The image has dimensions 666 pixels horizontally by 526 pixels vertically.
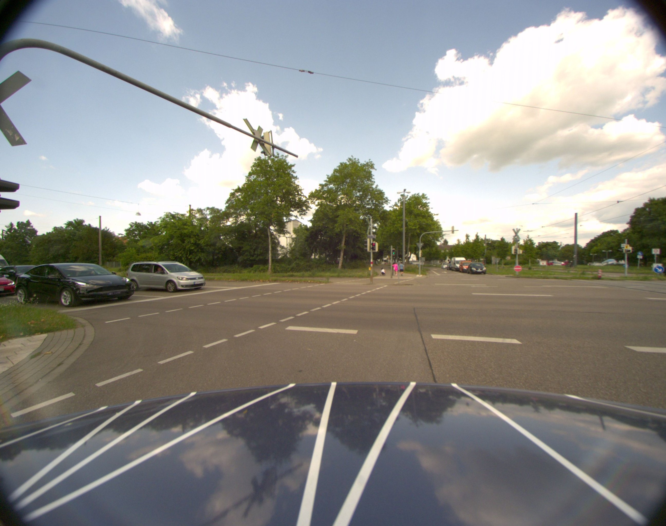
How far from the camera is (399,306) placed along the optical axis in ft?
27.8

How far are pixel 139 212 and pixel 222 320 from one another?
34.5 meters

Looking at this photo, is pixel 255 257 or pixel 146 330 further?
pixel 255 257

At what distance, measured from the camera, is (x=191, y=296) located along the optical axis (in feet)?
37.8

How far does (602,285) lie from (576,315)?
13960 millimetres

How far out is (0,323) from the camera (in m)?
6.00

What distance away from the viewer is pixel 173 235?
2986 centimetres

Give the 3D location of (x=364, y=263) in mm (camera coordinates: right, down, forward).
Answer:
(5249, -395, 41038)

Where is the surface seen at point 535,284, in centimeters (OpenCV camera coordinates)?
(1339, 129, 1557)

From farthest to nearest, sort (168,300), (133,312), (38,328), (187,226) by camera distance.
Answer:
(187,226)
(168,300)
(133,312)
(38,328)

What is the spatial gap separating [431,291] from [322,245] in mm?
25281

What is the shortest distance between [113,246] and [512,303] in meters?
68.6

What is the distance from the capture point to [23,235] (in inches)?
2327

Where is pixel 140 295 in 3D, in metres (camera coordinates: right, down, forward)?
(-9.96, 1.54, 12.01)

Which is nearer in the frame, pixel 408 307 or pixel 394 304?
pixel 408 307

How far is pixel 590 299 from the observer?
9.49 m

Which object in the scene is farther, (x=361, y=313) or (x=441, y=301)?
(x=441, y=301)

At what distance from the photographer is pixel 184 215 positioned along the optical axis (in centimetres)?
3548

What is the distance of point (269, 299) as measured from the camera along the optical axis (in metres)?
10.4

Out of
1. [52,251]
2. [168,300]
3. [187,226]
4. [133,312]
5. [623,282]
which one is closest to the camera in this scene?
[133,312]

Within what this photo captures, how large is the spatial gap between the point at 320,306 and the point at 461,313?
473cm

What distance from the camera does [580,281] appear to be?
1858 centimetres

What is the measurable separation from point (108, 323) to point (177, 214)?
33.0 m
